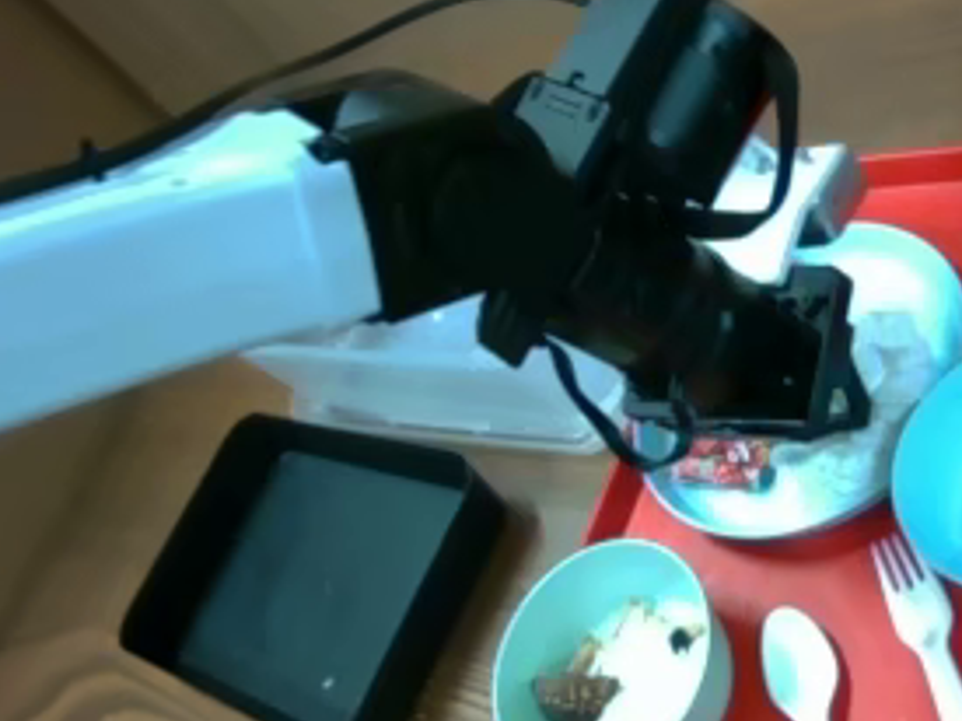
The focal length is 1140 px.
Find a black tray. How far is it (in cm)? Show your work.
Pixel: (327, 551)
Edges: (246, 709), (380, 440)
Apparent size = √((380 − 246)² + (709 − 440)²) = 301 px
True size ≈ 18.9 cm
Distance from the camera = focal length × true size / apparent size = 1140 × 18.9 / 301 = 71.6 cm
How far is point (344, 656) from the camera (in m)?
0.684
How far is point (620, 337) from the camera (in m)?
0.405
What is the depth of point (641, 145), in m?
0.378
